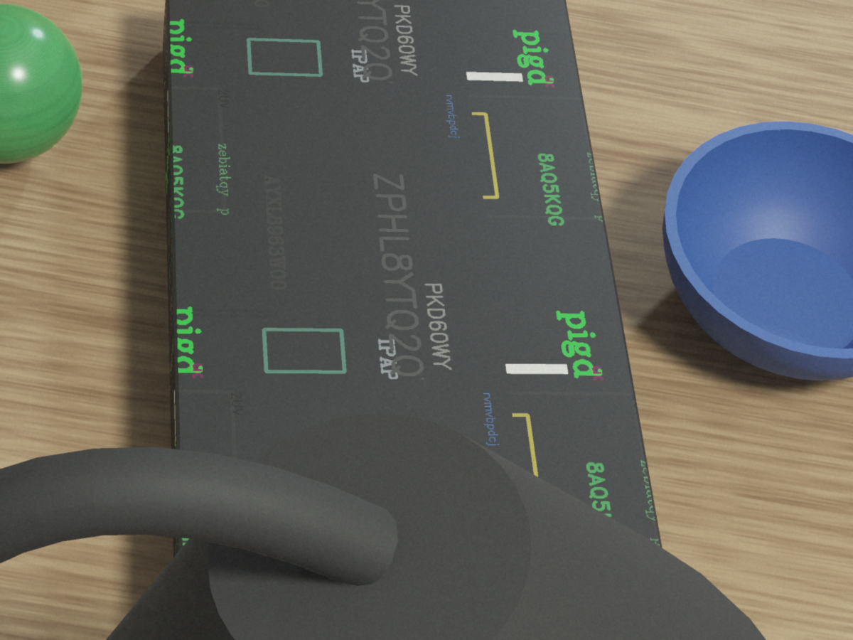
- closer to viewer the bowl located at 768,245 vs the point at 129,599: the point at 129,599
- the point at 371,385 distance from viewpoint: 53.7cm
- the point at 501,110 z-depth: 59.8cm
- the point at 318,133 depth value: 58.4cm
